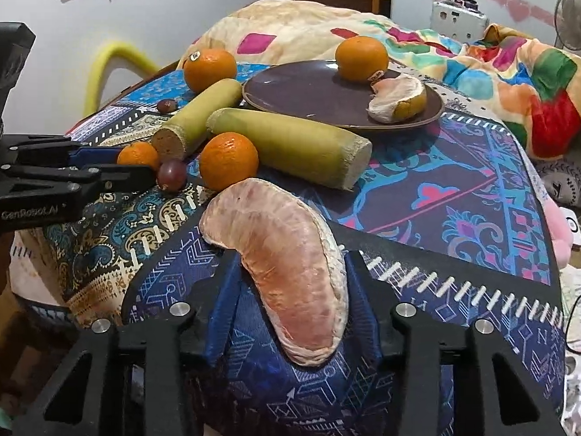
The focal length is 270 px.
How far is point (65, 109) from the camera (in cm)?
87.6
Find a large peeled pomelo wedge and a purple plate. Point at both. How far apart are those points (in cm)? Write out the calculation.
Large peeled pomelo wedge: pixel (289, 250), depth ≈ 11.1 cm
Purple plate: pixel (306, 89), depth ≈ 27.8 cm
Gap in the image plane ≈ 13.5 cm
Depth gap = 27.8 − 11.1 = 16.7 cm
Total distance = √(gap in the image plane² + depth gap²) = √(13.5² + 16.7²) = 21.5 cm
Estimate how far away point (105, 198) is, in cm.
16.9
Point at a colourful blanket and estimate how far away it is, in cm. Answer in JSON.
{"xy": [500, 81], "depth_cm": 43.4}
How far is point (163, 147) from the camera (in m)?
0.188
